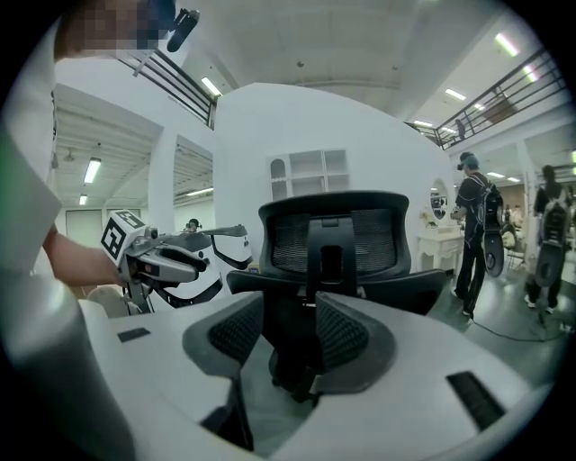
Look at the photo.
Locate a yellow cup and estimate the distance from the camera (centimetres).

Not in the image

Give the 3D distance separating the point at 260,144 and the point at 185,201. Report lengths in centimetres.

462.9 cm

